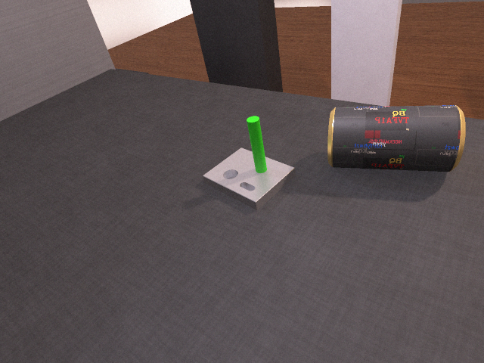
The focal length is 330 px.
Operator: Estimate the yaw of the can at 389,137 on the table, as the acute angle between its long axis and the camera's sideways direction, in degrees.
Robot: 17 deg
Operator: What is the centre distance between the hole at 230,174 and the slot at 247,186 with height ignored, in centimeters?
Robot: 3.3 centimetres
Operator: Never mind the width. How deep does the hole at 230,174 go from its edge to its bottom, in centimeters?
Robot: 1.1 centimetres
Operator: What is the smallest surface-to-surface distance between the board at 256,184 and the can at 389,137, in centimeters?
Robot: 3.7 centimetres
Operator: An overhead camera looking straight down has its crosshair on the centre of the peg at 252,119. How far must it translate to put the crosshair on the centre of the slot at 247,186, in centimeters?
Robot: 3.2 centimetres
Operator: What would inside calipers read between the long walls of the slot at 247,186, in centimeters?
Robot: 0.9 centimetres
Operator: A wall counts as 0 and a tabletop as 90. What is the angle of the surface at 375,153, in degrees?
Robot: 6 deg
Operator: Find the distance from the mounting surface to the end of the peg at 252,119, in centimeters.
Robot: 6.6 centimetres
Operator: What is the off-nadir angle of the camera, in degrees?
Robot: 52 deg
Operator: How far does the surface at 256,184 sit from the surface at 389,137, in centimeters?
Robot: 14.1 centimetres
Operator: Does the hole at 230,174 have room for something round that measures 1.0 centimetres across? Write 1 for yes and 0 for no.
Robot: 1
